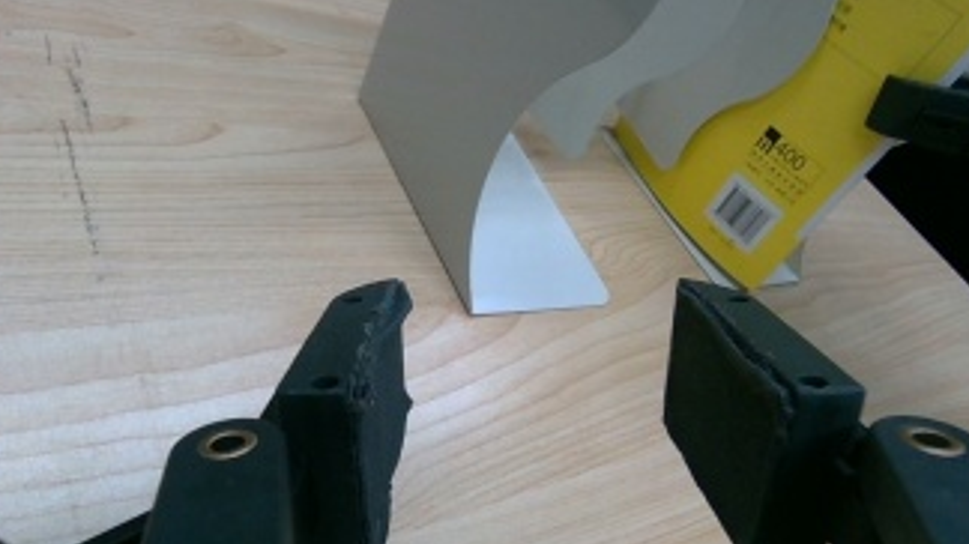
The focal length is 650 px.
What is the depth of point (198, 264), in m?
0.22
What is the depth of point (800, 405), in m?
0.07
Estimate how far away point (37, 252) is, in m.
0.19
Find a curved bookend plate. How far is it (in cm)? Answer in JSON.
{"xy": [770, 43], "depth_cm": 32.3}
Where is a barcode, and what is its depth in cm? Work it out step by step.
Position in the image: (743, 210)
Edges: (722, 195), (765, 232)
Span in pixels = √((765 − 722)² + (232 − 195)²) = 57 px
Physical span ≈ 3.1 cm
Depth = focal length × physical span / span in pixels = 650 × 3.1 / 57 = 35.4 cm
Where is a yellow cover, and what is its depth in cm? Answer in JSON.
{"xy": [785, 147], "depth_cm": 33.2}
